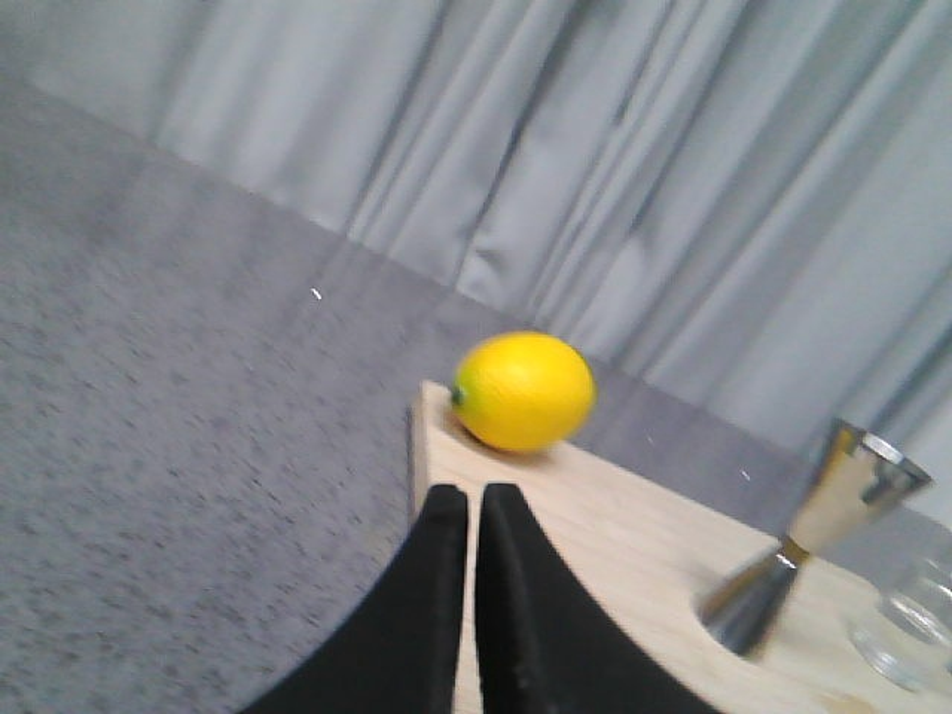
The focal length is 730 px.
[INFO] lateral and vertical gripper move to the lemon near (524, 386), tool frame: 1.1 in to the right / 3.5 in down.
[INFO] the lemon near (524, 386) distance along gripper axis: 9.6 in.
